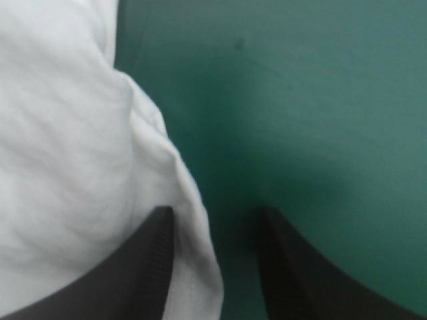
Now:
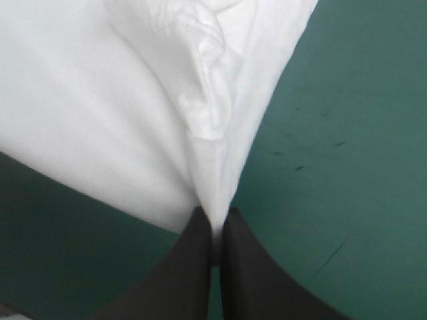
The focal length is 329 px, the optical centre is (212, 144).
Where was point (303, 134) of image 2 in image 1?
out of view
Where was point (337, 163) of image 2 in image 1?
out of view
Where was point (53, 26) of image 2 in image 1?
out of view
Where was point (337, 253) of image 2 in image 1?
out of view
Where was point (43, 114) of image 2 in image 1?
out of view
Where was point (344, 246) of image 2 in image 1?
out of view
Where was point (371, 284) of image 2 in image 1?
out of view
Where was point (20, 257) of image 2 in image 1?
out of view
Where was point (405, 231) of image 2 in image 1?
out of view
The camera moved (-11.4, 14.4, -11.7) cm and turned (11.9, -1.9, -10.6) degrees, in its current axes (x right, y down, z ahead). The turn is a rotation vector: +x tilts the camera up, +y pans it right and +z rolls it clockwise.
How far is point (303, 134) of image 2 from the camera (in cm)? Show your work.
In image 1: out of view, so can't triangulate
Depth by eye ≈ 23.5 cm
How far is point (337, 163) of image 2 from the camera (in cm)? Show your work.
In image 1: out of view, so can't triangulate
Depth by eye ≈ 23.4 cm
